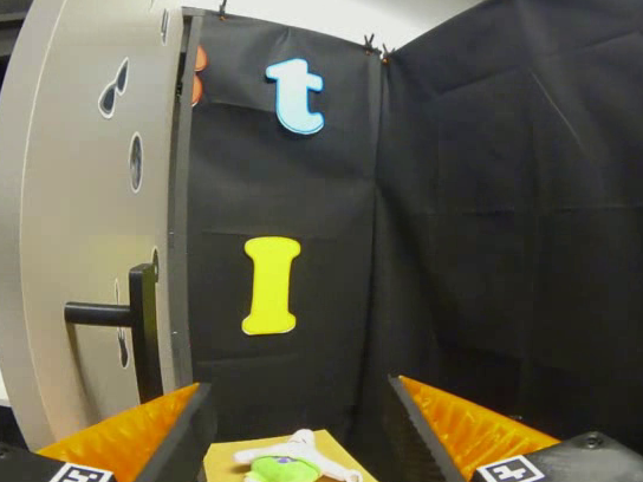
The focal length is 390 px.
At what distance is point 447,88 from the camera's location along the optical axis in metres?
0.902

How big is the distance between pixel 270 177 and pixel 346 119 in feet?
1.067

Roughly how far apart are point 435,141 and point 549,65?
38.9 cm

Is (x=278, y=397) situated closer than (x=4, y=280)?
No

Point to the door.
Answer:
(86, 171)

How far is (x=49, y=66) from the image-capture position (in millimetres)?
102

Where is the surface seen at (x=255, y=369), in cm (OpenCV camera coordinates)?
(-16.4, 38.2, 92.5)

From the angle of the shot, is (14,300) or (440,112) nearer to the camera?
(14,300)

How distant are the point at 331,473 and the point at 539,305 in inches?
21.88

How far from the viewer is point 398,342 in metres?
1.014

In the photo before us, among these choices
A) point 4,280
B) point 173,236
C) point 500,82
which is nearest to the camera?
point 4,280

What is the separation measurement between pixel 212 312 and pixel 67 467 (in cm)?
83.9

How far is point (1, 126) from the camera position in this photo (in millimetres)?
93

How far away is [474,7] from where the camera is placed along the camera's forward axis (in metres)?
0.786

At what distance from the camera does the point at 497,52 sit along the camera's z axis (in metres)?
0.752

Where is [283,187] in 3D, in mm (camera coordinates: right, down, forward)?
(-98, -156, 957)

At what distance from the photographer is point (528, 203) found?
715mm

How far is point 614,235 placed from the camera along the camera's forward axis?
0.548 meters
